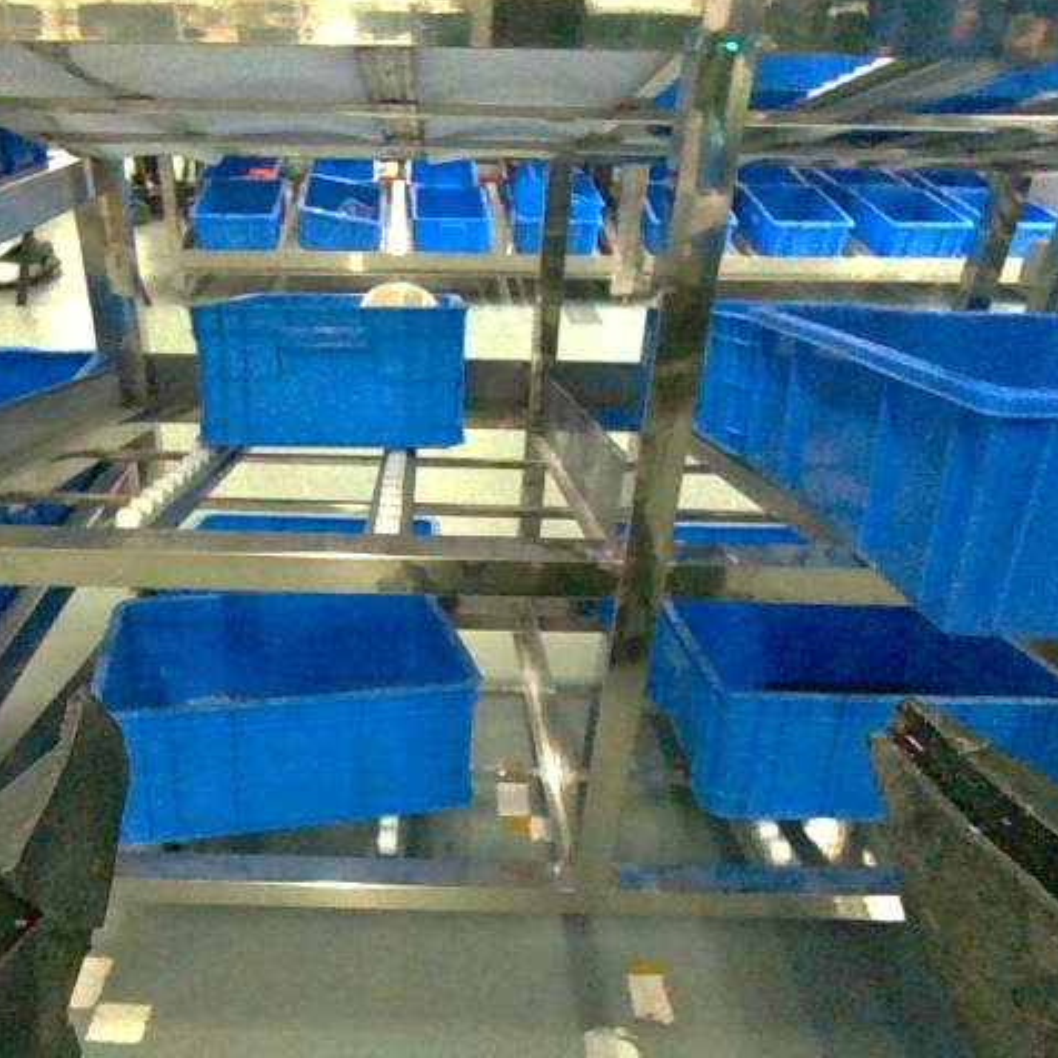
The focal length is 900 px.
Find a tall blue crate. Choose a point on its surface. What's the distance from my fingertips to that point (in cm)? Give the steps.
Where the fingertips would meet: pixel (508, 749), depth ≈ 10.0 cm
Tall blue crate: pixel (301, 370), depth ≈ 100.8 cm
Ahead = object depth − fingertip depth = 100.8 − 10.0 = 90.8 cm
Right of the fingertips ≈ -15.3 cm
Down from the fingertips ≈ -22.0 cm
Straight-line distance = √(ahead² + right² + down²) = √(90.8² + (-15.3)² + (-22.0)²) = 94.7 cm
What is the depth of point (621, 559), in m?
0.746
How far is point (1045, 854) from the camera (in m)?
0.077
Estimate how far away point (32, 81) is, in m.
0.730
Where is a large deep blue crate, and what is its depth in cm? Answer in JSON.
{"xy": [270, 712], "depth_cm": 96.8}
